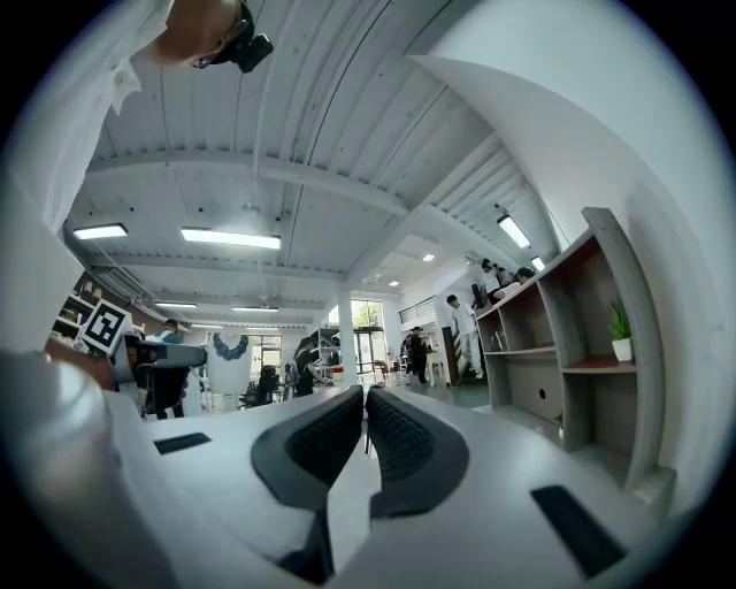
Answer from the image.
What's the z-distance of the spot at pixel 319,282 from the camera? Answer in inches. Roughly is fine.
140 in

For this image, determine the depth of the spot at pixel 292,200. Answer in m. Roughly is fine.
1.78 m

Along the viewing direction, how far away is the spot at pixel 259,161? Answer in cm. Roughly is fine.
117 cm

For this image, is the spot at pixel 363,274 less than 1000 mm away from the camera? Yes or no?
no

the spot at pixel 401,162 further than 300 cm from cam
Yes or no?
no

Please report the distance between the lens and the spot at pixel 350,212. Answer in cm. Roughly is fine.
209 cm

